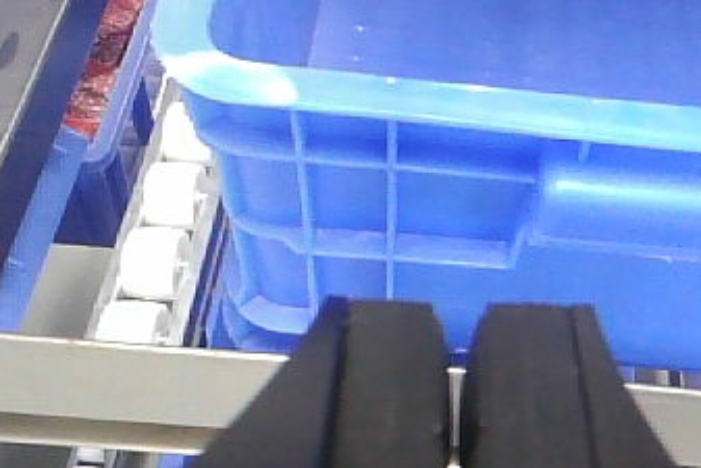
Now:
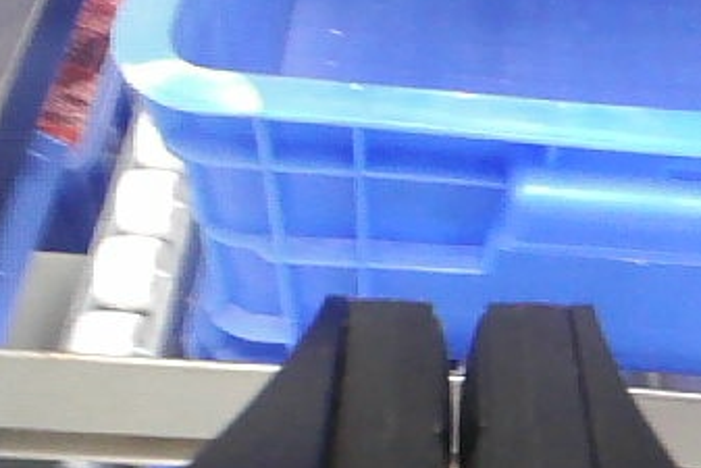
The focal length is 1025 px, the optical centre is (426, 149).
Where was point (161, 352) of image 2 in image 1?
[183, 342]
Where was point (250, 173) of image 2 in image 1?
[283, 164]
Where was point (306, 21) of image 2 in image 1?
[332, 16]
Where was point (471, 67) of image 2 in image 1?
[494, 65]
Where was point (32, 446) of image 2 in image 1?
[51, 432]
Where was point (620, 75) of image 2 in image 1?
[643, 75]
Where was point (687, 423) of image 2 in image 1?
out of view
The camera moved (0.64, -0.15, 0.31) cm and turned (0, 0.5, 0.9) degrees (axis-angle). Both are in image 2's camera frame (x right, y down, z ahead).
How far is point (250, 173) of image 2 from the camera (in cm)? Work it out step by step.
Same point in image 1: (283, 164)
Lens distortion: small
Without the rotation = (283, 164) rotated by (0, -0.5, -0.9) degrees = (274, 166)
Shift in x = 274 - 250 = 24 px
Pixels from centre = 274 - 426 = -152 px
Depth = (focal length × move right - pixels from centre × move ahead) / shift = (1025 × 0.64 - (-152) × 0.31) / 24 = (656 - (-47.12)) / 24 = 703.12 / 24 = 29.3 cm
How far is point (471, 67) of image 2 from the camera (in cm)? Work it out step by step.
Same point in image 1: (494, 65)
Lens distortion: small
Without the rotation = (494, 65) rotated by (0, -0.5, -0.9) degrees = (484, 64)
Shift in x = 484 - 471 = 13 px
Pixels from centre = 484 - 426 = 58 px
Depth = (focal length × move right - pixels from centre × move ahead) / shift = (1025 × 0.64 - 58 × 0.31) / 13 = (656 - 17.98) / 13 = 638.02 / 13 = 49.1 cm
